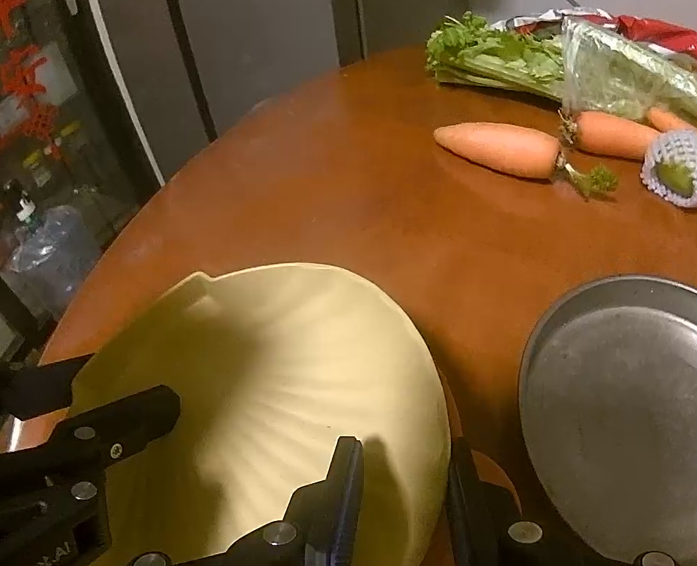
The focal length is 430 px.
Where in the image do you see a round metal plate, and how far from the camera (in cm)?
[660,420], 14.0 cm

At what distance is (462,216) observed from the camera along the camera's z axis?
0.243 meters

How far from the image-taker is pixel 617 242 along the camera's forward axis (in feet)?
0.706

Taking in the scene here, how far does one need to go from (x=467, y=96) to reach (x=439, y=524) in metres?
0.357

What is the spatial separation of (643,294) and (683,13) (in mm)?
1200

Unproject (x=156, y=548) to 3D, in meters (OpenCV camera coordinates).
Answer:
(-0.072, 0.090, 0.122)

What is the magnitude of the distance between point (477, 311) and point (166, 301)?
0.138 metres

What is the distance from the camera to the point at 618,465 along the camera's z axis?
133 mm

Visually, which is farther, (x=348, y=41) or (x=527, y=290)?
(x=348, y=41)

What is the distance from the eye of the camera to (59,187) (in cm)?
134.8

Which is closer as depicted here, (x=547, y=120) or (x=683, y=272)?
(x=683, y=272)

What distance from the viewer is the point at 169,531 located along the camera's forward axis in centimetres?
12.8

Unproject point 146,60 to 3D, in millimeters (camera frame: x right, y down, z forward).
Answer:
(-616, -676, 1079)

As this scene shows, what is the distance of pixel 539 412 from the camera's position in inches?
6.03

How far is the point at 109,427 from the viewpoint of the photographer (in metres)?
0.120

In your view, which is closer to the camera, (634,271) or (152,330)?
(152,330)

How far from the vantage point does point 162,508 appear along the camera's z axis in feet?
0.442

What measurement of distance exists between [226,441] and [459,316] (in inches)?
4.56
